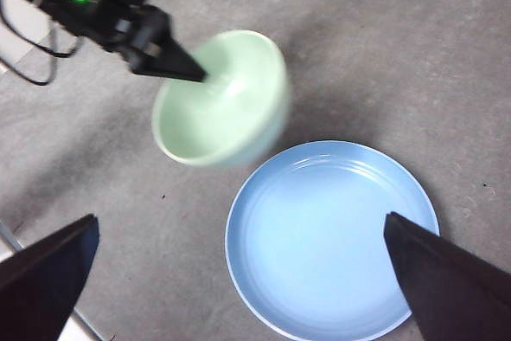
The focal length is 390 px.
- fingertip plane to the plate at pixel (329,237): 220 mm
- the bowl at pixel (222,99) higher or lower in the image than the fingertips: higher
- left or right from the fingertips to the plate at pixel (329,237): right
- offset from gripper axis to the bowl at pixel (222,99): 21 mm to the left; 49 mm down
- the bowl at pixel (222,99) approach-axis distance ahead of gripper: 310 mm
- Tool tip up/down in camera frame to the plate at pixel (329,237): down
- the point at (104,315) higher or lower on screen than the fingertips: lower
